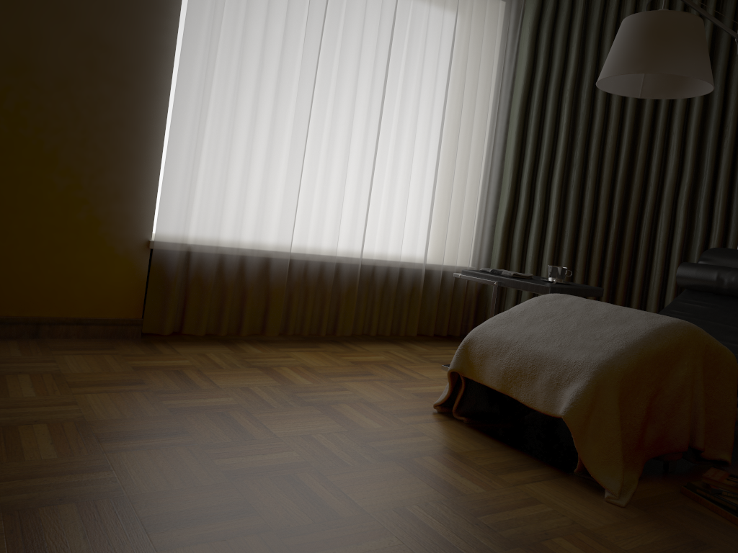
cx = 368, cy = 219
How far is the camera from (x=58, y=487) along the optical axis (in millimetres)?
1504

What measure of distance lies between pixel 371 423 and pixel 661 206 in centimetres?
260

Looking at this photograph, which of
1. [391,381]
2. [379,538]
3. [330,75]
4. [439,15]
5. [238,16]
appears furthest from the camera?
[439,15]

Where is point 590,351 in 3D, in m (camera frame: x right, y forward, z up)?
(0.71, 2.05, -0.42)

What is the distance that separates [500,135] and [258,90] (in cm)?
170

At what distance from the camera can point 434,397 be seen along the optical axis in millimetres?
2708

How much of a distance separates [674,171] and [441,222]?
4.81ft

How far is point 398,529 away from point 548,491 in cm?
57

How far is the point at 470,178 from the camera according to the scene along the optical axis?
4053 millimetres

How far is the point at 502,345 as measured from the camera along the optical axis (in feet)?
7.41

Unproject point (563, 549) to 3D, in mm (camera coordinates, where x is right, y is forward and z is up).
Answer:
(466, 1521, -790)

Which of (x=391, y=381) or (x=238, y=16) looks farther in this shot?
(x=238, y=16)

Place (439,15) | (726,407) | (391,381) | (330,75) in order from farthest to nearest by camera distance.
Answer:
(439,15)
(330,75)
(391,381)
(726,407)

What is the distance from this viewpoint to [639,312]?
2.30 metres

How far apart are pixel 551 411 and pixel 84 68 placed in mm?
2395

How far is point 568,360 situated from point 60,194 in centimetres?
223

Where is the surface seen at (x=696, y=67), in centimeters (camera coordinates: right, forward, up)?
(126, 244, 58)

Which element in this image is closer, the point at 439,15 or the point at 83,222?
the point at 83,222

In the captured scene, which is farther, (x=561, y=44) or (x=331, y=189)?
(x=561, y=44)

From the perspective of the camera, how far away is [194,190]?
121 inches

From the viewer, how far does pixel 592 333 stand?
2.16m

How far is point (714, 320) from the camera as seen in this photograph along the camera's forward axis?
9.42 feet

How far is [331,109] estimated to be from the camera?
3.45 m
